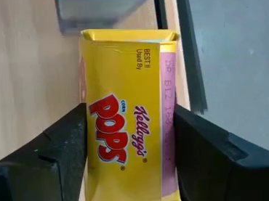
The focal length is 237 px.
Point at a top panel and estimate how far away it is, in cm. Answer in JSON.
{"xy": [127, 36], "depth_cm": 8.6}
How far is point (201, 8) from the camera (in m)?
1.151
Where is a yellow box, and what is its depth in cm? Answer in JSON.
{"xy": [127, 129], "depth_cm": 8.5}
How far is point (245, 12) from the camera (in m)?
1.197
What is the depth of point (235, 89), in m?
1.201
